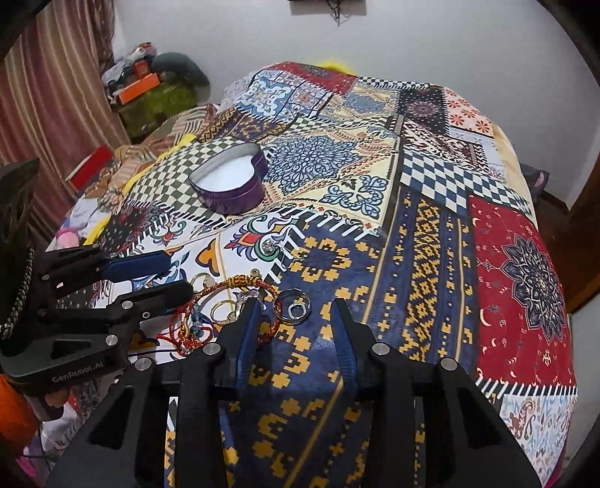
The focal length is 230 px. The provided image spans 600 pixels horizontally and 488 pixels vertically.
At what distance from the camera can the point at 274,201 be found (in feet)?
0.817

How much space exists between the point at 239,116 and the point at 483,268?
20.55 inches

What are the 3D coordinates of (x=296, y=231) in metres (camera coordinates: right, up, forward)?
(0.004, 0.013, 0.174)

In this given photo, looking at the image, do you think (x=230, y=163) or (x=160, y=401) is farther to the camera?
(x=230, y=163)

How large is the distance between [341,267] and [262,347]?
0.071m

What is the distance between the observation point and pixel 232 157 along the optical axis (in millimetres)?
287

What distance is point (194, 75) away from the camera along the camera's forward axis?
116.8 centimetres

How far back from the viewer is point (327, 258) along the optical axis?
0.157 metres

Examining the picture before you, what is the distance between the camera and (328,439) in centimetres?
7.2

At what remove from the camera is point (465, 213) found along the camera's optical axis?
0.189m

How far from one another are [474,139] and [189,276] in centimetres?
61.7

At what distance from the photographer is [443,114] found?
423 millimetres

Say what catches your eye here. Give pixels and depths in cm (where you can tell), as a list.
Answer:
- small silver earring (268, 246): 17.2 cm
- patchwork cloth (431, 233): 17.8 cm
- striped curtain (56, 94)
- silver ring (296, 310)

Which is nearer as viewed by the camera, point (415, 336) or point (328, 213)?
point (415, 336)

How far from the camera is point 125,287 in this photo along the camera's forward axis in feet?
0.641

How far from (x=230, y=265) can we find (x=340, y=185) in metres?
0.118

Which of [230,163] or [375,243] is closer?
[375,243]

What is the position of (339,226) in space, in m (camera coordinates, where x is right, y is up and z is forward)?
(0.036, 0.017, 0.175)
